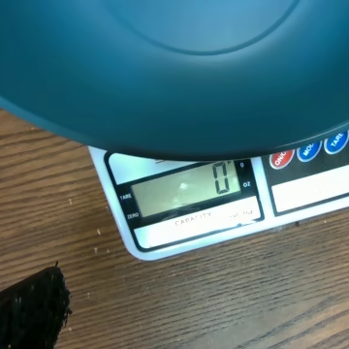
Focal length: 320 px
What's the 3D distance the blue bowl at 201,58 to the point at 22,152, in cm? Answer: Roughly 10.9 cm.
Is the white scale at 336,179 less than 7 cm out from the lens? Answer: no
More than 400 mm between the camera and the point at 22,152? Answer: no
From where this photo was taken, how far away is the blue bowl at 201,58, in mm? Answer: 144 mm, roughly.
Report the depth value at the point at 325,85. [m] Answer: Around 0.095 m.
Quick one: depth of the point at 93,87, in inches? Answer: Estimated at 4.2 in.
